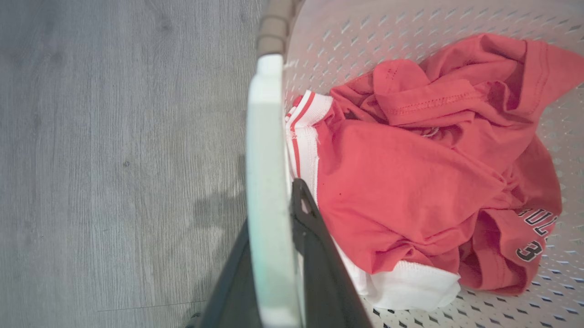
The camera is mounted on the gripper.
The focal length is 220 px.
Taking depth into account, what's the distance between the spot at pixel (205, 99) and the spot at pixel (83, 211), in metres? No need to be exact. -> About 0.27 m, straight-line.
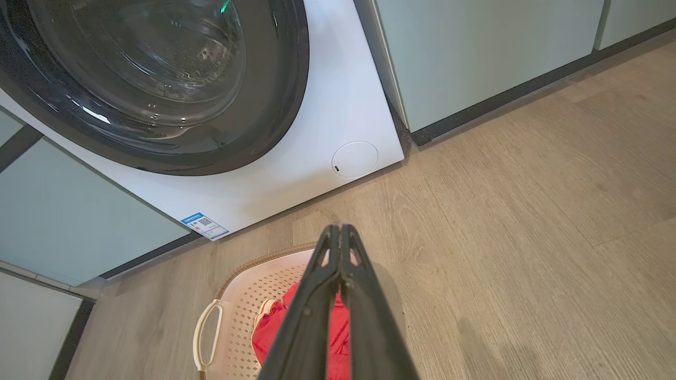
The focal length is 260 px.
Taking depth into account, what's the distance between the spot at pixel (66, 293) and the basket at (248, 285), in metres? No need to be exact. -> About 0.88 m, straight-line.
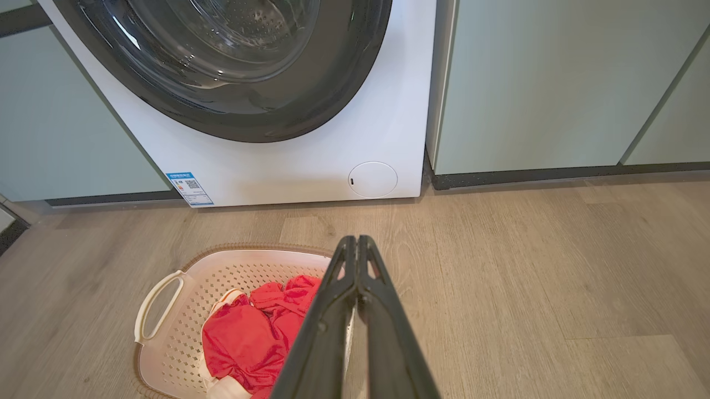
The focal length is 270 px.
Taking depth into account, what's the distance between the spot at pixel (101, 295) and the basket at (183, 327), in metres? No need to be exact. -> About 0.35 m, straight-line.
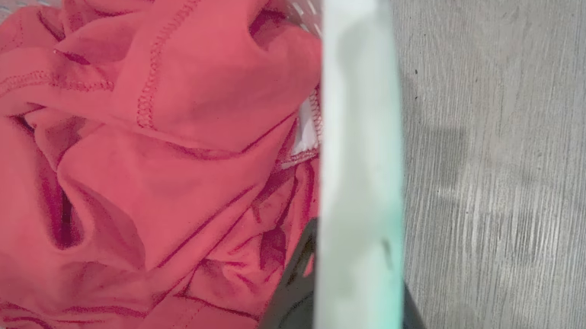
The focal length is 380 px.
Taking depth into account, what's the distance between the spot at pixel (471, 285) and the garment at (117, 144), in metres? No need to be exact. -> About 0.30 m, straight-line.
